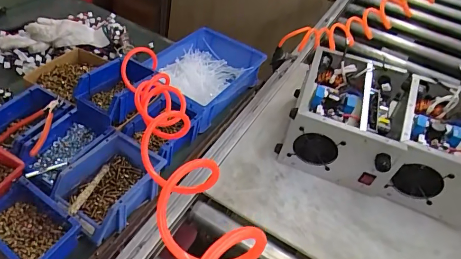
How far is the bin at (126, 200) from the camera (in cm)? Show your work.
Opposite edges: (159, 156), (83, 232)
True size ≈ 19.3 cm
Size in pixels = √((159 − 83)² + (232 − 156)²) = 107 px
Focal length ≈ 370 px
Depth = focal length × true size ÷ size in pixels = 370 × 19.3 ÷ 107 = 66.7 cm
